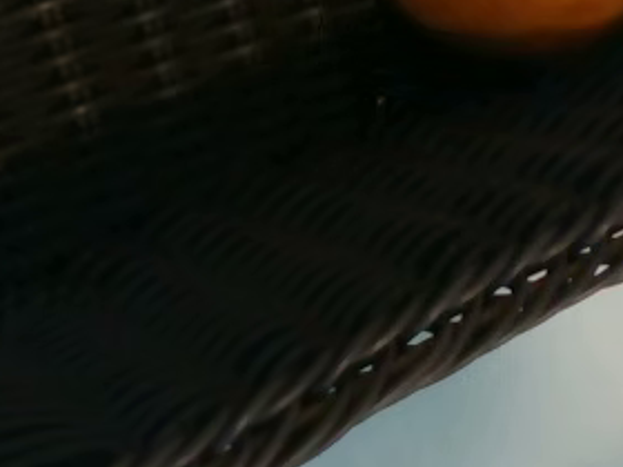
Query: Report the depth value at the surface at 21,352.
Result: Looks like 185 millimeters.
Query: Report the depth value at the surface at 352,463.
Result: Looks like 254 millimeters.
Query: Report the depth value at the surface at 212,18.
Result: Looks like 217 millimeters.
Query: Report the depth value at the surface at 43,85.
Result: Looks like 202 millimeters.
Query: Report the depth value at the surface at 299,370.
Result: Looks like 162 millimeters.
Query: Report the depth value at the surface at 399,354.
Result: Looks like 167 millimeters.
